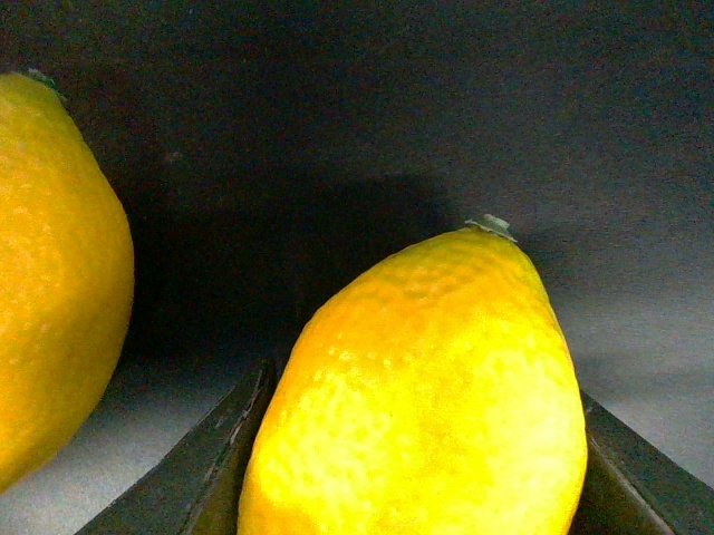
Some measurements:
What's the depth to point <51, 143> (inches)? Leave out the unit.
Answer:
3.1
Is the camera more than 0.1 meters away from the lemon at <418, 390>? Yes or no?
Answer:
no
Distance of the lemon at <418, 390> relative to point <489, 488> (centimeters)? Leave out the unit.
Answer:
1.6
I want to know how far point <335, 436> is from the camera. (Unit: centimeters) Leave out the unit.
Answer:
6.2
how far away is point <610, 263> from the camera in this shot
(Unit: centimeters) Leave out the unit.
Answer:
11.8
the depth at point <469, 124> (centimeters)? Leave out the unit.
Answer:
12.1
